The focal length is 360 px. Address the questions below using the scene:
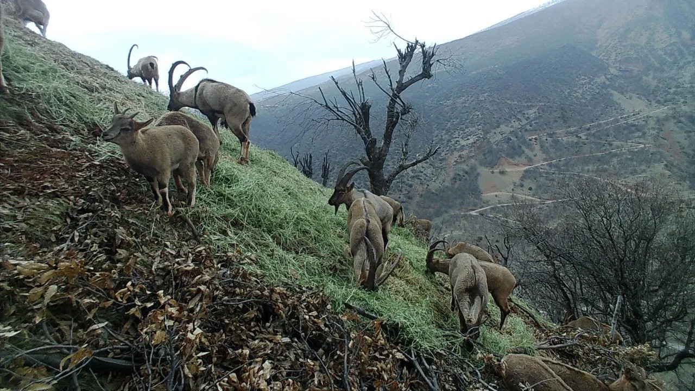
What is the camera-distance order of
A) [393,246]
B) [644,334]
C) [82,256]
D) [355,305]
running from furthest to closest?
[644,334]
[393,246]
[355,305]
[82,256]

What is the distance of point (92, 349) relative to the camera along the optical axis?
89.1 inches

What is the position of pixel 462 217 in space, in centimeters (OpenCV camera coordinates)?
(957, 183, 3016)

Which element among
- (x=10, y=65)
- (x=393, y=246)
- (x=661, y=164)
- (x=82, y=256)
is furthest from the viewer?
(x=661, y=164)

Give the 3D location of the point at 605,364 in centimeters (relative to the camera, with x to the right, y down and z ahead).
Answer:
(406, 266, 569)

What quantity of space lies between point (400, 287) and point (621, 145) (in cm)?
3818

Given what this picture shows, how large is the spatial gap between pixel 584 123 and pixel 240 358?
151ft

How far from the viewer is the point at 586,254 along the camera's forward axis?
1418 cm

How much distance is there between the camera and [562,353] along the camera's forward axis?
20.2 feet

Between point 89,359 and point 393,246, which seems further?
point 393,246

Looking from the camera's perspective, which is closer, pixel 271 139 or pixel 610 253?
pixel 610 253

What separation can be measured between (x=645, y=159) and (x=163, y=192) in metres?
36.8

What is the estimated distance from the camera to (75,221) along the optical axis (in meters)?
3.38

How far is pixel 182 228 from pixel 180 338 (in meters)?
1.85

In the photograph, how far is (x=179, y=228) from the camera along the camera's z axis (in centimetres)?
418

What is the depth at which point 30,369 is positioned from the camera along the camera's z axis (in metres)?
2.11

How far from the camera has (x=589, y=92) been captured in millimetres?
44062

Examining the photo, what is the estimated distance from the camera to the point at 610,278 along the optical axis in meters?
13.6

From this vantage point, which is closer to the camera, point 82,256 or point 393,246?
point 82,256

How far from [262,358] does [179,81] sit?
6.95 meters

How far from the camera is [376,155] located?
501 inches

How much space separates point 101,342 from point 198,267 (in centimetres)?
99

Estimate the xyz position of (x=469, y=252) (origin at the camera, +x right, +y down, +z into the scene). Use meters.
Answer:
(2.82, 1.32, 8.33)
